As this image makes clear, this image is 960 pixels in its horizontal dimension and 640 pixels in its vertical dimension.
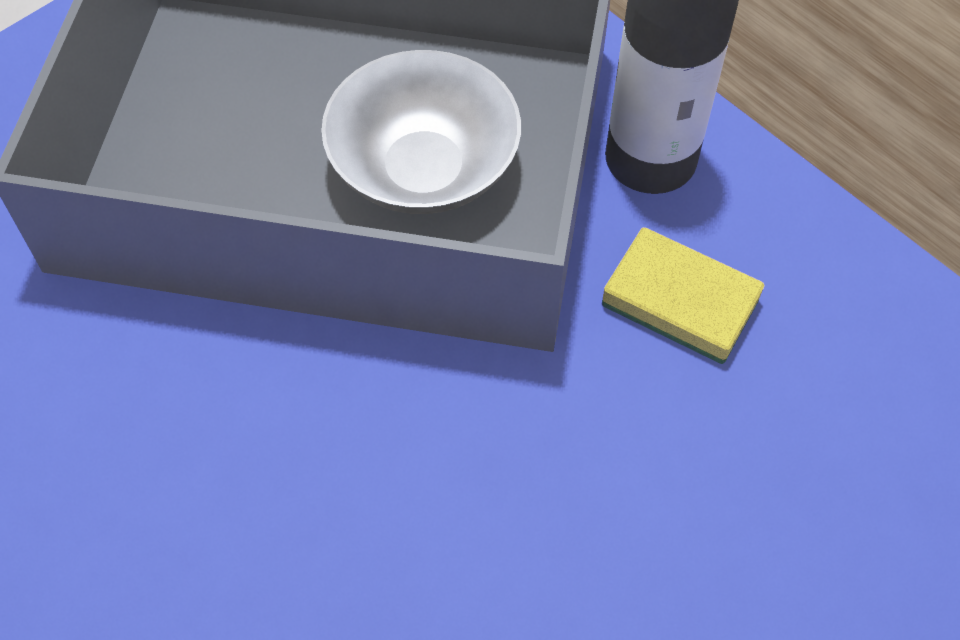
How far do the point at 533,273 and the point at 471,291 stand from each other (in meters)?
0.056

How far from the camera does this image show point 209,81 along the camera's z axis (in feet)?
3.482

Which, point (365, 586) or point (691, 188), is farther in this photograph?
point (691, 188)

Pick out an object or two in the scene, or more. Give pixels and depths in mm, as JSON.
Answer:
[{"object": "sponge", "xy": [682, 295], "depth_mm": 931}]

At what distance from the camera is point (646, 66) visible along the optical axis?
88.8cm

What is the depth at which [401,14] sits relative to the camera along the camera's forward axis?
42.36 inches

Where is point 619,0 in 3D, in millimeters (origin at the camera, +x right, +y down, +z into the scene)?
(179, -409, 1600)

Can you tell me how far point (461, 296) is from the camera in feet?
2.915

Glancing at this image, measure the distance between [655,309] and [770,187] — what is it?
0.554 ft

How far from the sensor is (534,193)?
3.294 ft

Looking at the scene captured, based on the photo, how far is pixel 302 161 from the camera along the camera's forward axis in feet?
3.344

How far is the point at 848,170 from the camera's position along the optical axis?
1462mm

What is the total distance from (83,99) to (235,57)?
0.149 metres

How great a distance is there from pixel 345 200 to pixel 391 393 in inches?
6.94

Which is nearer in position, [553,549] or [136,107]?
[553,549]

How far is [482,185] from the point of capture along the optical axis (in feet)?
3.105

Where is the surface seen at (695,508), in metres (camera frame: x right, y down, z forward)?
(0.151, 0.132, 0.873)

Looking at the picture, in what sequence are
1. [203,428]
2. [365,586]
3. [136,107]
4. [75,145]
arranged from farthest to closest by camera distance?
[136,107] > [75,145] > [203,428] > [365,586]
